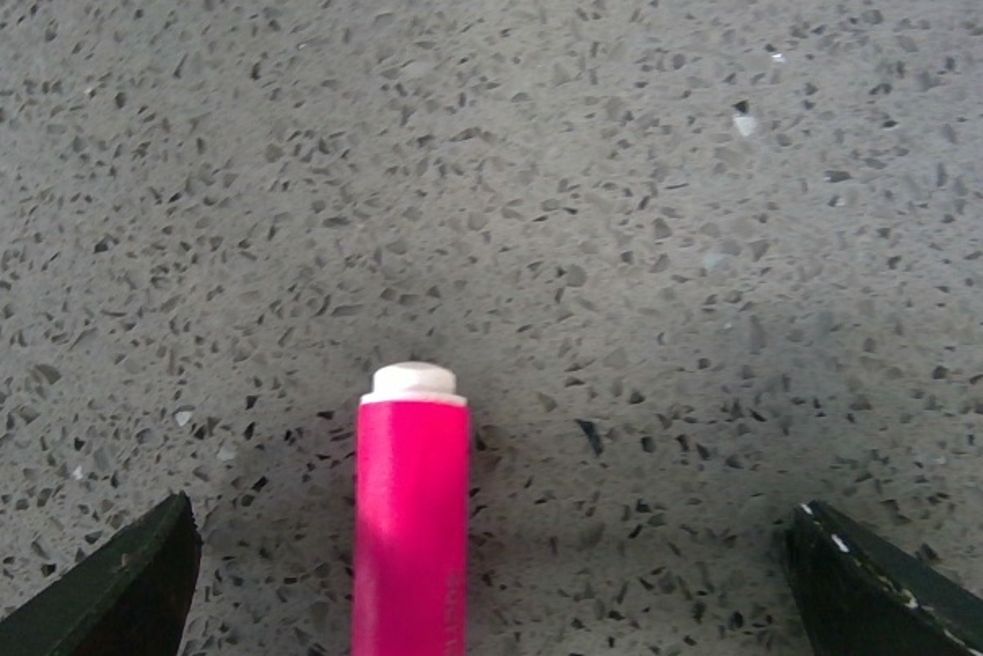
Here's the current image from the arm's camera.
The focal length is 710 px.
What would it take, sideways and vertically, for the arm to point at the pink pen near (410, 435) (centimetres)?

left: 0.9 cm and up: 1.1 cm

